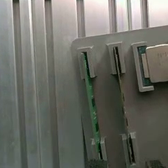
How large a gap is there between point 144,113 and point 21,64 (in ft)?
0.529

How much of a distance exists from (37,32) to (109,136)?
0.154 metres

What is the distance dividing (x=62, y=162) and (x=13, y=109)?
8.9 cm

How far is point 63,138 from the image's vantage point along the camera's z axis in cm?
34.5

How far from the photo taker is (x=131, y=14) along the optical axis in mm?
332

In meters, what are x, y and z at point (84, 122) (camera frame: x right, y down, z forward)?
(0.001, 0.047, 0.340)

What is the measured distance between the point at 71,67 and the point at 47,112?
0.204ft

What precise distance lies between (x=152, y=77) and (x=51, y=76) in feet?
0.402

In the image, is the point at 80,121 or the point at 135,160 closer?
the point at 135,160

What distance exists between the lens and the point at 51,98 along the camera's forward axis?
34.4 cm

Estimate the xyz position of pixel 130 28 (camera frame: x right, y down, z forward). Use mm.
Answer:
(57, -68, 333)

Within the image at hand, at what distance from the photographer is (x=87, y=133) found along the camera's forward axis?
33.9cm

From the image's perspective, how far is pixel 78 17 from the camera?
33.8 cm

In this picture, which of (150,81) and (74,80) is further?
(74,80)

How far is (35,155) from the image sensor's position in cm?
34.9

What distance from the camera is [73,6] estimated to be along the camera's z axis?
33.6 centimetres

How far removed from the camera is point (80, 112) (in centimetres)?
34.2

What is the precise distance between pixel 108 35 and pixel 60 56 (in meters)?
0.065

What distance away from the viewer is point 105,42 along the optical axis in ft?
1.085

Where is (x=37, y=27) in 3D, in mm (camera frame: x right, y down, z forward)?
(-56, -70, 341)
